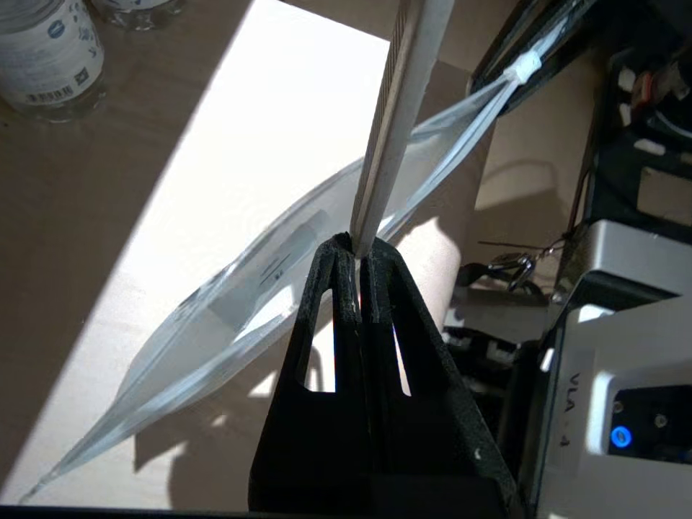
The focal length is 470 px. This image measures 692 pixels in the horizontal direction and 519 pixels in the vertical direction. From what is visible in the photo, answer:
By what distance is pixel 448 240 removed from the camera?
0.32m

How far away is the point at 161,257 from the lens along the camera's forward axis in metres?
0.28

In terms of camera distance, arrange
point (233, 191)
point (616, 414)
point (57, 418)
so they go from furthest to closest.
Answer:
1. point (616, 414)
2. point (233, 191)
3. point (57, 418)

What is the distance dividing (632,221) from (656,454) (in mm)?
205

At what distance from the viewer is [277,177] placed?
319 mm

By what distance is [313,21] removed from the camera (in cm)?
36.9

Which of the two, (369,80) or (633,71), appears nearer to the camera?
(369,80)

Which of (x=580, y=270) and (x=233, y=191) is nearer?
(x=233, y=191)

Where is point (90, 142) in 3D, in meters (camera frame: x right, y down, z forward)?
(-0.170, -0.078, 0.300)

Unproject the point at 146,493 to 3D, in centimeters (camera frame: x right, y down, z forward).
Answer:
(-10.5, 12.4, 23.8)

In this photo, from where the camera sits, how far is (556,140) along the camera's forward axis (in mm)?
1274

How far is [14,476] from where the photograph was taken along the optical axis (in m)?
0.23

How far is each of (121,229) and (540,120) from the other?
1.25 metres

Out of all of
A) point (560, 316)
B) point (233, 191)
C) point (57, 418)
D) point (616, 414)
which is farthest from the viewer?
point (560, 316)

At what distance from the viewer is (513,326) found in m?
0.86

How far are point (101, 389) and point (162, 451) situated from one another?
0.158ft

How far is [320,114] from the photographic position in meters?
0.34

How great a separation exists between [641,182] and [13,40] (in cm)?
51.8

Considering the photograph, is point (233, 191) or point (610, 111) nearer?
point (233, 191)

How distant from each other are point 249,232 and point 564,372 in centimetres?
29.6

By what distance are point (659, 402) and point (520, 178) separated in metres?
0.88

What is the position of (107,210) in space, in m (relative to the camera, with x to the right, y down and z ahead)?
(-0.151, -0.031, 0.286)

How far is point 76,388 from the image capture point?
247 mm
